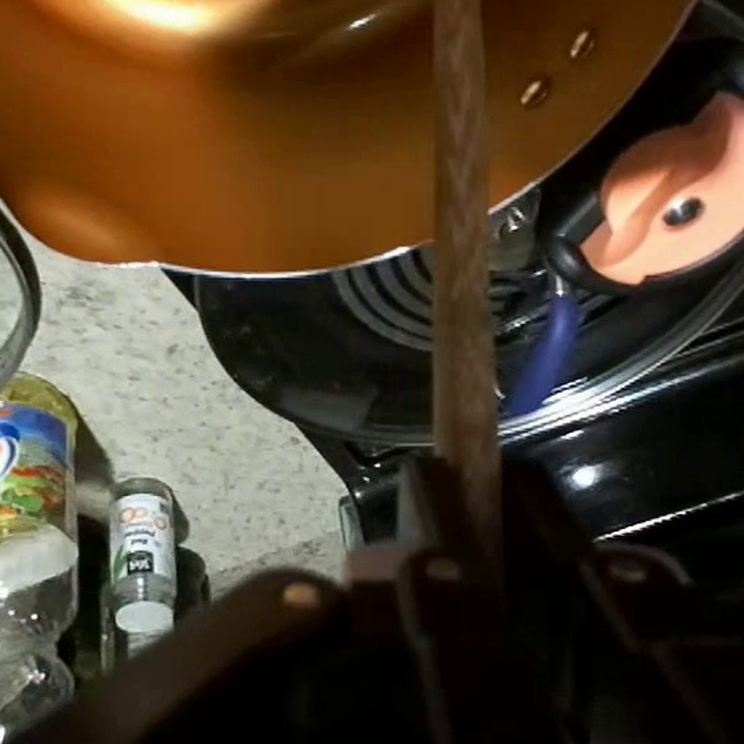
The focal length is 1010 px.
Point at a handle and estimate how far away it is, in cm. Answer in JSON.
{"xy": [714, 112], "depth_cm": 28.5}
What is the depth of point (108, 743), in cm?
9.5
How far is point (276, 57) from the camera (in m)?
0.403
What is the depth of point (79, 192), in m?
0.317
